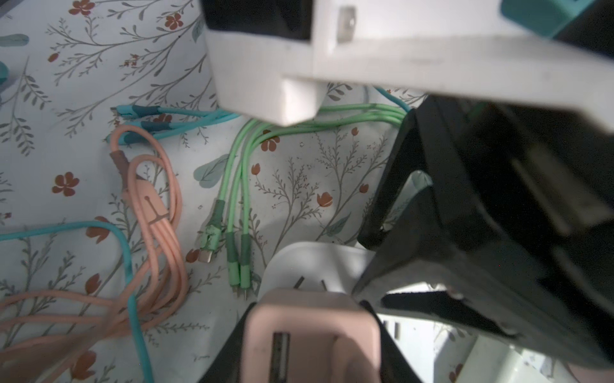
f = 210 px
From the lens, the spot at (147, 242) is about 13.3 cm away.
The distance from the camera to the spot at (232, 73) is 6.1 cm.
The spot at (463, 340) is at a depth of 14.5 cm.
Measured from the camera, the spot at (114, 204) is 14.9 cm away.
From where the picture was taken, the spot at (348, 125) is about 17.5 cm away.
From the look of it, the spot at (77, 229) is 14.3 cm from the camera.
The spot at (330, 161) lies at roughly 16.7 cm from the camera.
